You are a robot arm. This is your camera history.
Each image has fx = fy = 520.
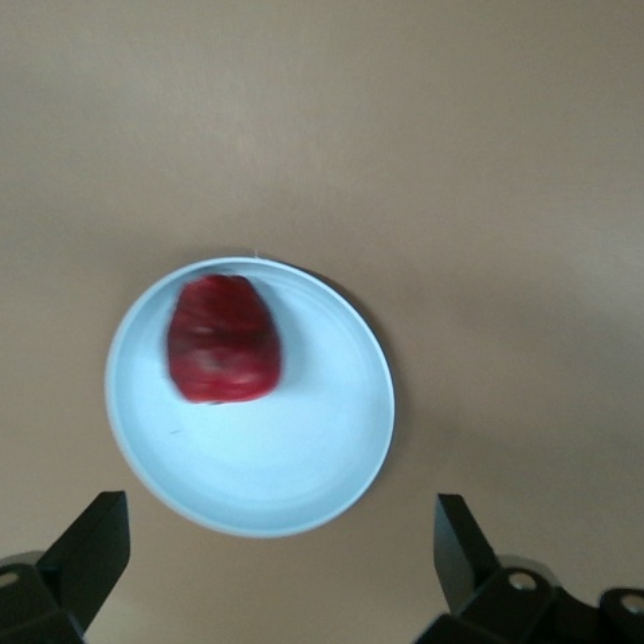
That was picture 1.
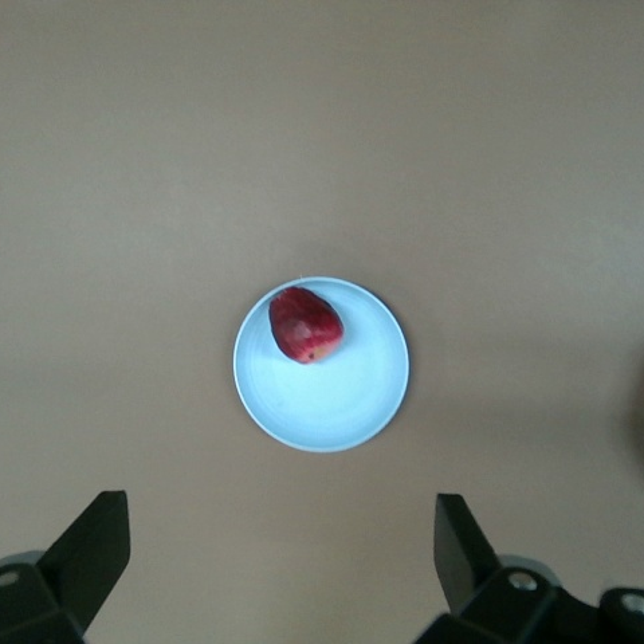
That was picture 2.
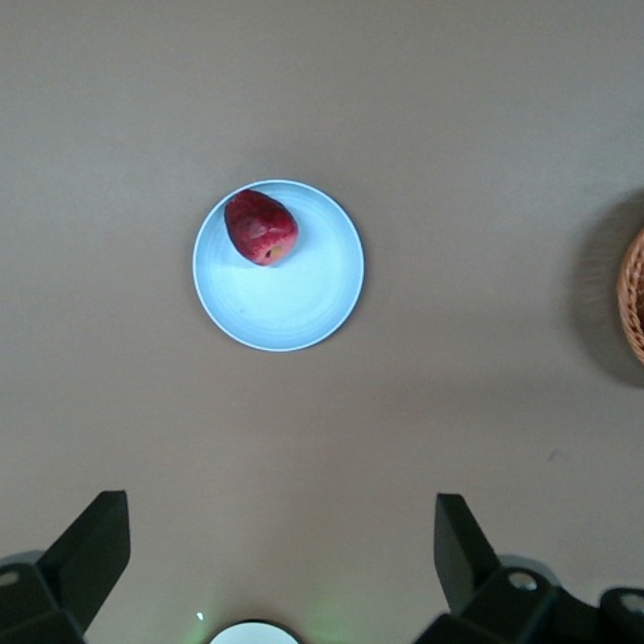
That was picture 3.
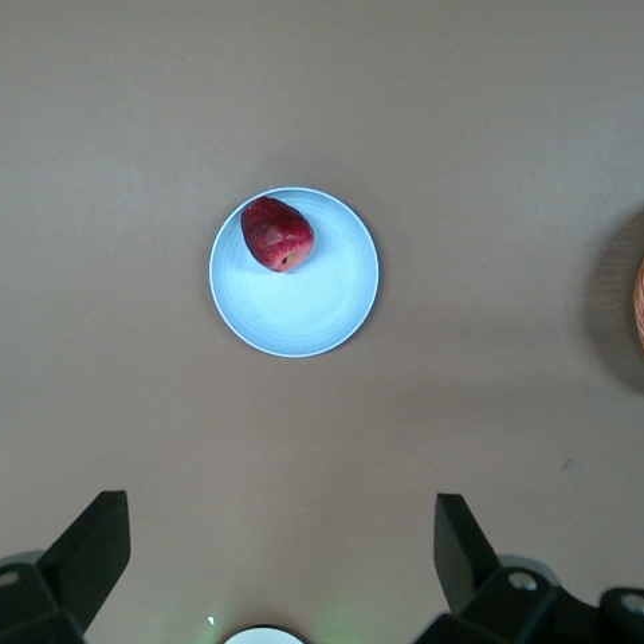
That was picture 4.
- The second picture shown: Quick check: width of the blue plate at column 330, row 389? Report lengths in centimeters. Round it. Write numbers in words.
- twenty centimetres
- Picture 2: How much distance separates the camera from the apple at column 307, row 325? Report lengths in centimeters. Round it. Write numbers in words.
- fifty-two centimetres
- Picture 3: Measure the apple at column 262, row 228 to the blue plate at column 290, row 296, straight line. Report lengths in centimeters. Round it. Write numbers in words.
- eleven centimetres
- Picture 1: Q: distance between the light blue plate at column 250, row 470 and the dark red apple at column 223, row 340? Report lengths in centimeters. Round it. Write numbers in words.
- fourteen centimetres
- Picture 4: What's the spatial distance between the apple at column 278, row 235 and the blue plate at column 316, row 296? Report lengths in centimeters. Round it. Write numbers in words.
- eleven centimetres
